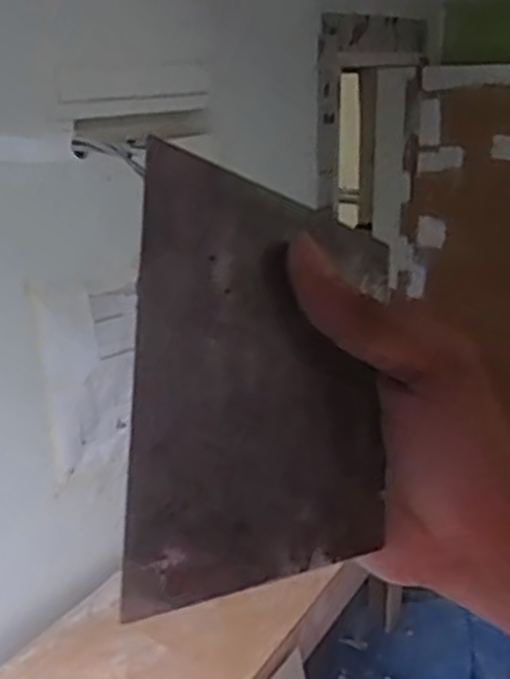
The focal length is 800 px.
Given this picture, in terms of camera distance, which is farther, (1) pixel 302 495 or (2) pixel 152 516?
(1) pixel 302 495

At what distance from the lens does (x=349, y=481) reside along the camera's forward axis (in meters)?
0.276

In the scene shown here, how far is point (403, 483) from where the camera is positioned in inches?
10.74

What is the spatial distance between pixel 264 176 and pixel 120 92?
74.2 cm

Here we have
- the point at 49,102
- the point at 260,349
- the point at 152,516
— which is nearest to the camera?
the point at 152,516

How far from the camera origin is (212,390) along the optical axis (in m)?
0.250

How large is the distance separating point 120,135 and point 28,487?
93.9 centimetres

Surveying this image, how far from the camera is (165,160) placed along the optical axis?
25.0 cm

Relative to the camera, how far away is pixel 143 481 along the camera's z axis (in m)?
0.238

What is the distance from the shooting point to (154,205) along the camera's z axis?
24.6 centimetres

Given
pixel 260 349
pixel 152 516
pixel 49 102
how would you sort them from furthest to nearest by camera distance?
1. pixel 49 102
2. pixel 260 349
3. pixel 152 516

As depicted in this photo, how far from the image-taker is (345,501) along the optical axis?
0.274 meters

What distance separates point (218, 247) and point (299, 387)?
55mm

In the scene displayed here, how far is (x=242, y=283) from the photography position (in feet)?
0.860

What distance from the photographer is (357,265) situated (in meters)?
0.286

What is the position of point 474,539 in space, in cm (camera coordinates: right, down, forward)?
(7.6, 6.9, 27.3)

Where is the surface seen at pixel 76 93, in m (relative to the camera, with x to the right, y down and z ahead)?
(-0.453, -0.625, 2.052)

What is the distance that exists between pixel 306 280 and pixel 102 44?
1966 millimetres

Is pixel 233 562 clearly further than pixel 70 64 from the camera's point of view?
No

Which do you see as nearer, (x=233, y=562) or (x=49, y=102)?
(x=233, y=562)

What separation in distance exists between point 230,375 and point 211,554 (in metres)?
0.056

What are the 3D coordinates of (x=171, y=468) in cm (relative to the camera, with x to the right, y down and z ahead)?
(-2.5, 3.9, 24.2)

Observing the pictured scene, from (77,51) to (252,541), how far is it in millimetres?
1983
